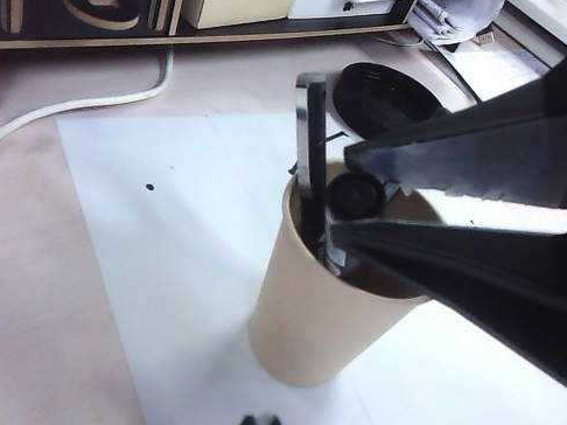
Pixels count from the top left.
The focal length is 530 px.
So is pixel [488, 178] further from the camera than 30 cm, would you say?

no

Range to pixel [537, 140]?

15 cm

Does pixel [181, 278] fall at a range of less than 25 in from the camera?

yes

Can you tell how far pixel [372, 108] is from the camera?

44 cm

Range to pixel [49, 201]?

28 cm

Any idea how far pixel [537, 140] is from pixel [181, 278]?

19 cm

